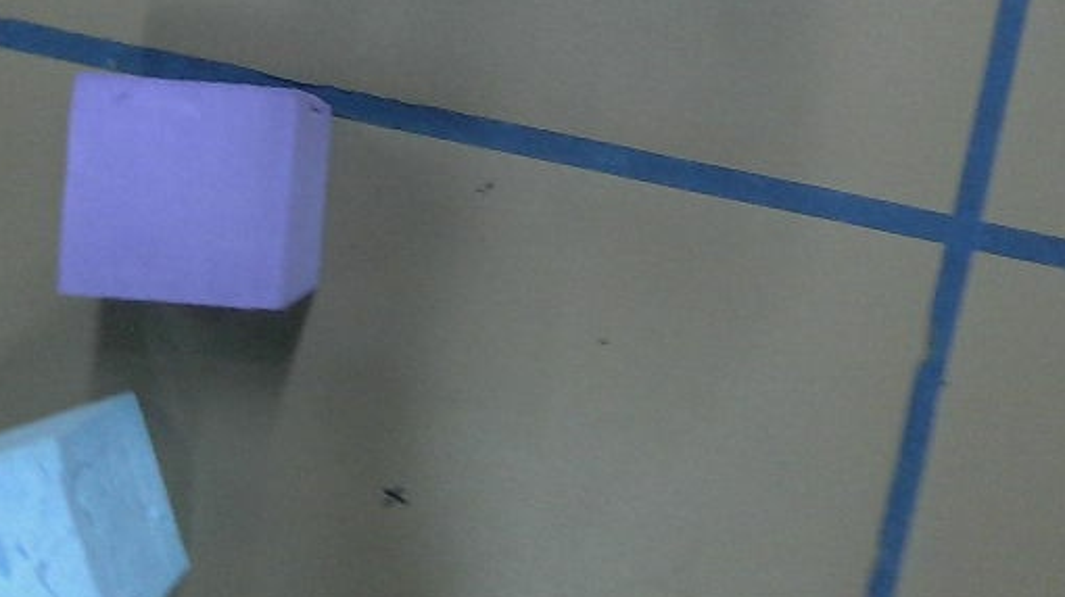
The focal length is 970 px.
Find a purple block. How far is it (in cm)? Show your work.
Position in the image: (193, 176)
Edge pixels: (186, 301), (203, 83)
Size in pixels = √((203 - 186)² + (301 - 83)²) = 219 px
Physical size ≈ 5.8 cm
Depth = focal length · physical size / size in pixels = 970 · 5.8 / 219 = 25.7 cm
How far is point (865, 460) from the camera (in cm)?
32.0
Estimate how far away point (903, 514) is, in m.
0.320
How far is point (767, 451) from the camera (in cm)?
31.9
